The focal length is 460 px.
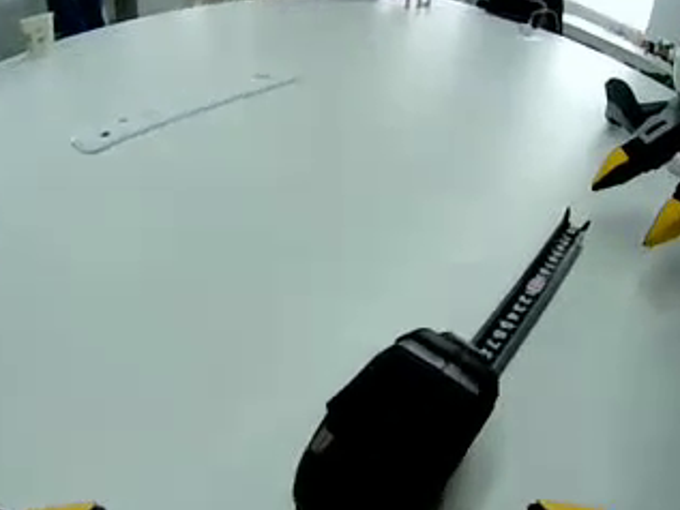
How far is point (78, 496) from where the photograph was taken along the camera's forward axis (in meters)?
0.16

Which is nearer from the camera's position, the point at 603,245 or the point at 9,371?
the point at 9,371

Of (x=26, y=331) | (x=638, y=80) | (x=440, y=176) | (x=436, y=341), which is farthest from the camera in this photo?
(x=638, y=80)

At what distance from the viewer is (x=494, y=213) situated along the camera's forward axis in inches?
15.07

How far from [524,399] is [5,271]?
1.169 ft

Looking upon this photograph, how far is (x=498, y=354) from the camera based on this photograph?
0.25 meters

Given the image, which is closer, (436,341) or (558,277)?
(436,341)

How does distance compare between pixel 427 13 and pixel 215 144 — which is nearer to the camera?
pixel 215 144

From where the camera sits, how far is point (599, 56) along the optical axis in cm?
142.4

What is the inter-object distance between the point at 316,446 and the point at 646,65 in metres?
3.82

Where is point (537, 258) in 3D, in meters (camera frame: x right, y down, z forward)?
(0.149, 0.000, 0.321)

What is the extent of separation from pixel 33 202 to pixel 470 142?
453mm

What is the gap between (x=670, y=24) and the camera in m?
3.32

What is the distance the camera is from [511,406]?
0.23 m

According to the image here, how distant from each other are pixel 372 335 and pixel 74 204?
26.3 centimetres

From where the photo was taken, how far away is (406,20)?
3.626 ft

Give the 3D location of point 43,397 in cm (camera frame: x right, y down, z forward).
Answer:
(-15.9, 7.2, 19.7)

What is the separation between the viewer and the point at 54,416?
0.622 ft

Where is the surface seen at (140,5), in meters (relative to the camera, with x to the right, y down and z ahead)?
(-1.394, -1.826, 2.669)

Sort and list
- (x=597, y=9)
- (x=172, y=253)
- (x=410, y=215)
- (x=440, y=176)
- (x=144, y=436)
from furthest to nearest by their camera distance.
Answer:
(x=597, y=9) → (x=440, y=176) → (x=410, y=215) → (x=172, y=253) → (x=144, y=436)

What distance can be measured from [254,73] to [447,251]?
418mm

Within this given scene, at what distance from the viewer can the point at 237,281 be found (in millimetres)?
282

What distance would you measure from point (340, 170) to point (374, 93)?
23.1cm
